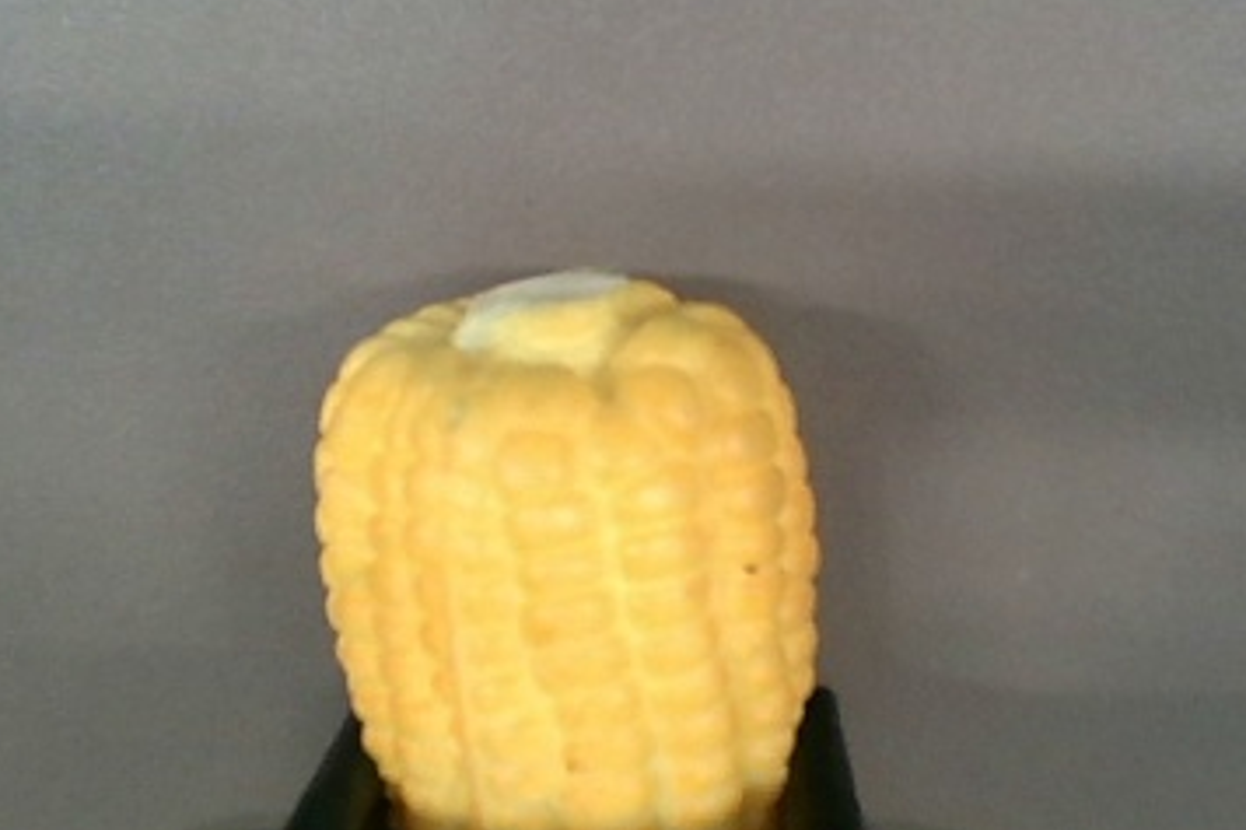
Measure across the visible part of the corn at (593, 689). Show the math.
Real size ≈ 4.5 cm
Edges: (348, 689), (810, 689)
Size in the image = 810 - 348 = 462 px
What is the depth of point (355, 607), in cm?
12.9
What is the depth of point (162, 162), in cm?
16.1
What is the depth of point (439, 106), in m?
0.158
